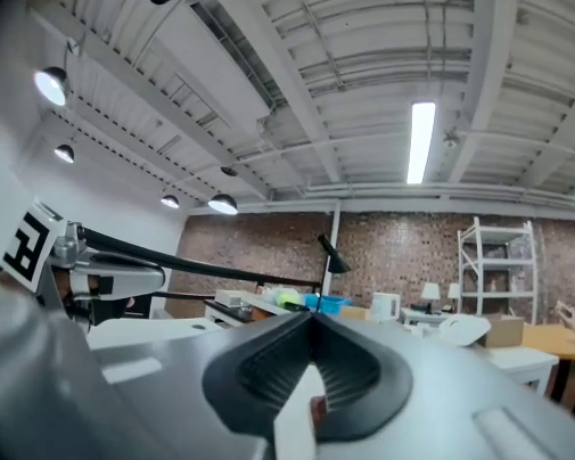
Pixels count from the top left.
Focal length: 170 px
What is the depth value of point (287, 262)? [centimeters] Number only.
339.8
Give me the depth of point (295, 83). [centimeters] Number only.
141.4
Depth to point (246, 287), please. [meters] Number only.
3.715
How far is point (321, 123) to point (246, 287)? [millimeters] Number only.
3450
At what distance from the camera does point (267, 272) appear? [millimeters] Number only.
3571
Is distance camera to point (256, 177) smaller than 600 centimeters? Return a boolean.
true
